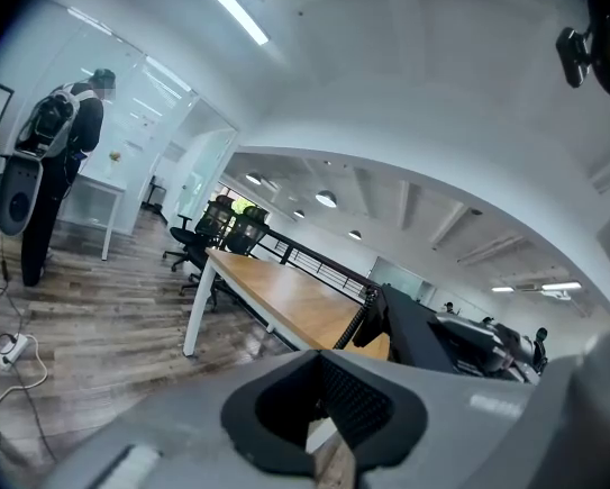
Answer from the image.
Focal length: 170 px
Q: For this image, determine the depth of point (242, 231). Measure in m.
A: Around 2.003 m.
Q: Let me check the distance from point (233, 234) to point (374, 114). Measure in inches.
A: Around 93.9 in.
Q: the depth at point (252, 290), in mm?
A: Around 644 mm.
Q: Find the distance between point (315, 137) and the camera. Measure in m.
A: Around 2.160 m.
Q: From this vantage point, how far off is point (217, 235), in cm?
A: Around 226.7 cm.
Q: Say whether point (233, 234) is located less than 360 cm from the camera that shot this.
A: Yes.
